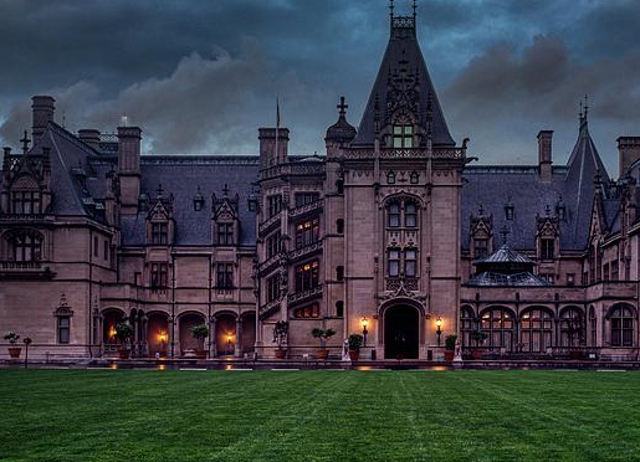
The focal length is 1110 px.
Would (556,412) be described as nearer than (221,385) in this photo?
Yes

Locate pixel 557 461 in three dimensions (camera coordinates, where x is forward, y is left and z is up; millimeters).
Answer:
(19149, -4090, -3965)

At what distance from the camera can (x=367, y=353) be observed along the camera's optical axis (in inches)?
3125

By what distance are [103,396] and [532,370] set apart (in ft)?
97.6

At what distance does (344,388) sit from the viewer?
4112cm

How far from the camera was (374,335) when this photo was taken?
79775mm

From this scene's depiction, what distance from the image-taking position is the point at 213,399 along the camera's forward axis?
112ft

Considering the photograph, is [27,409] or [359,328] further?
[359,328]

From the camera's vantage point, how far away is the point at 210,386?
41.1m

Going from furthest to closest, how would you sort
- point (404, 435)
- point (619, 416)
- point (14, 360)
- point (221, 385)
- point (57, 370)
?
point (14, 360) > point (57, 370) > point (221, 385) > point (619, 416) > point (404, 435)

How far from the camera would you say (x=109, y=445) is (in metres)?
21.7

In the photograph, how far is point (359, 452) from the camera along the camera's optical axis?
20.5 metres

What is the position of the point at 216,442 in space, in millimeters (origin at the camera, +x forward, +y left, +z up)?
(22047, 2000, -4125)

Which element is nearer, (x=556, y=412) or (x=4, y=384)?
(x=556, y=412)

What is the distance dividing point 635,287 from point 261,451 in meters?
61.2

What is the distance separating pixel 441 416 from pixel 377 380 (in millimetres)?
19726

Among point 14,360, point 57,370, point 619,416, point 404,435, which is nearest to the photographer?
point 404,435

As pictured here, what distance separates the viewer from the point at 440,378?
50.2m

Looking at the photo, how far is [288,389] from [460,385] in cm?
733

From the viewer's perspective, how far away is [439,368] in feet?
210

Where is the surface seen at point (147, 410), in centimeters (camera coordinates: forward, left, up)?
(2977, 453, -471)

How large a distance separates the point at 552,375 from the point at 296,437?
3113cm

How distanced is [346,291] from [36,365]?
2202 cm
